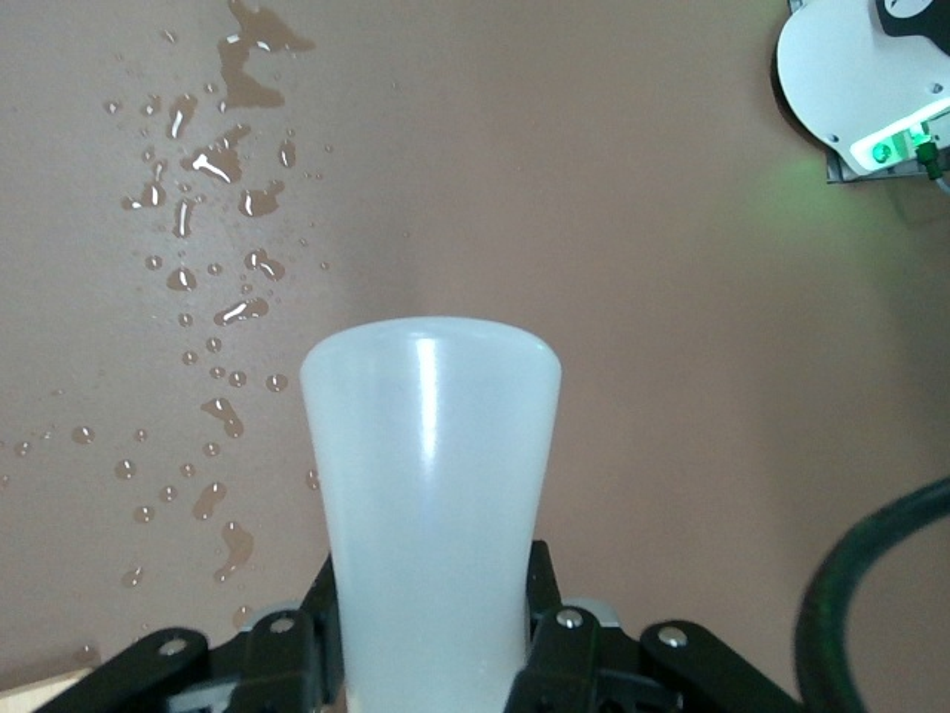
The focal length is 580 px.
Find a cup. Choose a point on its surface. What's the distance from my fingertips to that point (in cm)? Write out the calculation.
Where the fingertips would meet: at (440, 568), depth ≈ 16.4 cm
Cup: at (431, 409), depth ≈ 12.2 cm
Ahead = object depth - fingertip depth = 12.2 - 16.4 = -4.2 cm
Right of the fingertips ≈ 0.1 cm
Down from the fingertips ≈ -4.9 cm
Distance = sqrt(ahead^2 + right^2 + down^2) = sqrt((-4.2)^2 + 0.1^2 + (-4.9)^2) = 6.5 cm
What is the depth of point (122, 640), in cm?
33.1
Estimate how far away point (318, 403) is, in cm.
13.3
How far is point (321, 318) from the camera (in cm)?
38.4
